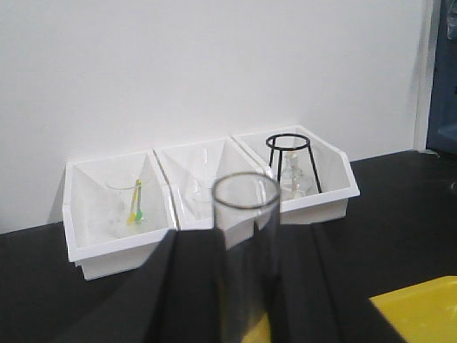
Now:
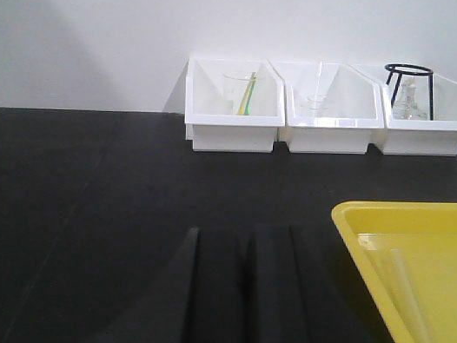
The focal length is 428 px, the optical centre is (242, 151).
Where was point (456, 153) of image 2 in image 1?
[344, 214]
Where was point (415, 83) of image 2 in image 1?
[297, 153]
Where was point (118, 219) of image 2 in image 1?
out of view
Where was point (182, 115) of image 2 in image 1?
hidden
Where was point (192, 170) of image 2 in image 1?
[86, 314]
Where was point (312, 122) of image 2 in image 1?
[204, 225]
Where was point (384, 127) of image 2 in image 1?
hidden
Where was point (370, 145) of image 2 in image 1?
hidden
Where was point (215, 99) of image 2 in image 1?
[104, 200]
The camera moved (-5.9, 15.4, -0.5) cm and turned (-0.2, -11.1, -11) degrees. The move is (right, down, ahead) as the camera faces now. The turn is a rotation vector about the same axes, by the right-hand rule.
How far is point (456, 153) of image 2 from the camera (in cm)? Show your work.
Same point in image 1: (344, 214)
Lens distortion: small
Corrected for the turn = (344, 214) rotated by (0.2, 11.1, 11) degrees = (421, 244)
Parallax in y = 244 - 153 = 91 px
Pixels from centre = 244 - 151 = 93 px
Depth = (focal length × move down - pixels from centre × move ahead) / parallax = (428 × 15.4 - 93 × (-0.5)) / 91 = (6591.2 - (-46.5)) / 91 = 6637.7 / 91 = 72.9 cm
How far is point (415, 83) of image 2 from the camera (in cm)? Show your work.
Same point in image 1: (297, 153)
Lens distortion: small
Corrected for the turn = (297, 153) rotated by (0.2, 11.1, 11) degrees = (383, 171)
Parallax in y = 171 - 83 = 88 px
Pixels from centre = 171 - 151 = 20 px
Depth = (focal length × move down - pixels from centre × move ahead) / parallax = (428 × 15.4 - 20 × (-0.5)) / 88 = (6591.2 - (-10)) / 88 = 6601.2 / 88 = 75.0 cm
